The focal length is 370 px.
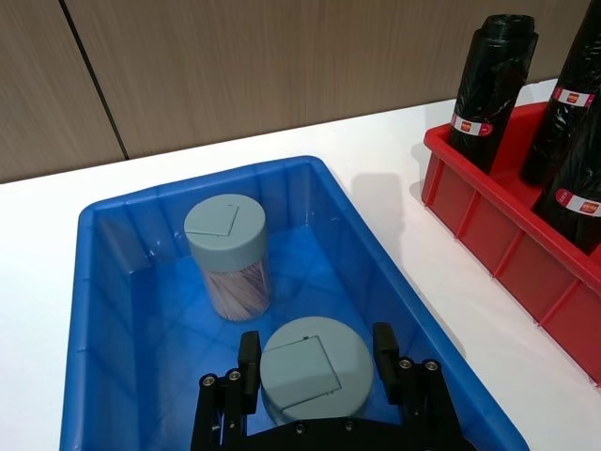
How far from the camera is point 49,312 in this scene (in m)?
0.279

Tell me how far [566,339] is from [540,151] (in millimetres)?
186

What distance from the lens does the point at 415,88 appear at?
0.498 meters

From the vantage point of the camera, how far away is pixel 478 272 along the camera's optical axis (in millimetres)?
302

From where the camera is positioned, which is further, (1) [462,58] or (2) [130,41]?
(1) [462,58]

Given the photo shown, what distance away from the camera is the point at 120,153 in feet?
1.370

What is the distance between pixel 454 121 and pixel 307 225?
0.149 m

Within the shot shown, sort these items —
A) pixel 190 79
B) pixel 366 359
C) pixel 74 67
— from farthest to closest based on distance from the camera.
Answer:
pixel 190 79 → pixel 74 67 → pixel 366 359

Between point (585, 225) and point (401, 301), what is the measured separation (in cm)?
12.8

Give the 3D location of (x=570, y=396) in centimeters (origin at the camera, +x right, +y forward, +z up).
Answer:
(16.8, 23.0, -11.0)

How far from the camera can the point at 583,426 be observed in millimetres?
217

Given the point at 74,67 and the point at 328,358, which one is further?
the point at 74,67

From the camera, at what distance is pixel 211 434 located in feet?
0.461

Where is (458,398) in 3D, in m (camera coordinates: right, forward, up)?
(0.072, 0.168, -0.082)

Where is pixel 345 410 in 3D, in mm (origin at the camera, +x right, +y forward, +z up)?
(18, 151, -78)

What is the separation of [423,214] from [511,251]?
9.8 centimetres

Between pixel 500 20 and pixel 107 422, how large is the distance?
13.04 inches

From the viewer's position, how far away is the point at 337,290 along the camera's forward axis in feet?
0.934

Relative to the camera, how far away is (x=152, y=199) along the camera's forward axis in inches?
10.36

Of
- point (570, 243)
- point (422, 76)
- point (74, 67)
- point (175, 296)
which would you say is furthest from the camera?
point (422, 76)

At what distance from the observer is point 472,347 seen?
0.255 meters

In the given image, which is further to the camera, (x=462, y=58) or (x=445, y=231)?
(x=462, y=58)

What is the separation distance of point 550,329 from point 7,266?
430 mm
